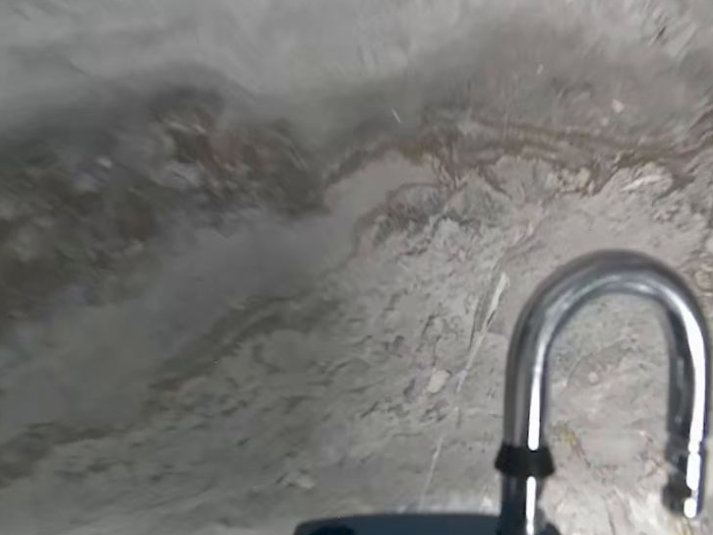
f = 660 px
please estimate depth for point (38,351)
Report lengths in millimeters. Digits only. 173
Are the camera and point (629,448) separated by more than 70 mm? yes
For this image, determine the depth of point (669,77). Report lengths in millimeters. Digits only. 167
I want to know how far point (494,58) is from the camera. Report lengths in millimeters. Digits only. 172
